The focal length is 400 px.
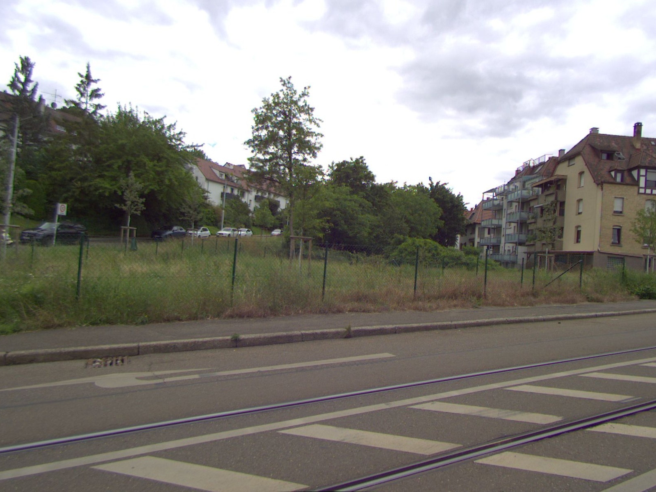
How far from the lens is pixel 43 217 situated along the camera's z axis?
34782 mm

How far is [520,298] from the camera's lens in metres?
11.9

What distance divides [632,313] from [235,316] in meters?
10.2

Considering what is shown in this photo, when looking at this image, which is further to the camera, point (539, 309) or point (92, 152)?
point (92, 152)

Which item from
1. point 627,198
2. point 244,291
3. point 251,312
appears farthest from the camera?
point 627,198

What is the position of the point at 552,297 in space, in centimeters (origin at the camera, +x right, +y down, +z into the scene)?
(701, 155, 1259)

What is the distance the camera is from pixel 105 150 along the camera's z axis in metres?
36.1

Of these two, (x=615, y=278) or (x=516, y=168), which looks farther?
(x=516, y=168)

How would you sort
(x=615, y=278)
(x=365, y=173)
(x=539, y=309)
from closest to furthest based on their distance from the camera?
(x=539, y=309) → (x=615, y=278) → (x=365, y=173)

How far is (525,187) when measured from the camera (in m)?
54.4

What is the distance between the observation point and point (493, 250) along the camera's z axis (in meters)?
58.9

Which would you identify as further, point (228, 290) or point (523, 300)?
point (523, 300)

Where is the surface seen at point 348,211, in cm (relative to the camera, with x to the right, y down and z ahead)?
(277, -442, 5417)

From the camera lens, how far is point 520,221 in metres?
60.6

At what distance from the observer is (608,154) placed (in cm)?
4572

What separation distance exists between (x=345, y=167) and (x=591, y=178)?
2948cm

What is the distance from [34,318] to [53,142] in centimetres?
4116

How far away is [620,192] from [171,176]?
150ft

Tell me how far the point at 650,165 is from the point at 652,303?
133 feet

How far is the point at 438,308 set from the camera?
9.86 meters

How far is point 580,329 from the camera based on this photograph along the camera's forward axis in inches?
314

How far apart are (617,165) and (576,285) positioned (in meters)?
38.7

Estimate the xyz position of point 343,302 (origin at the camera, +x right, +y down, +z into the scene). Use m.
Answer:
(0.35, 1.25, 9.27)
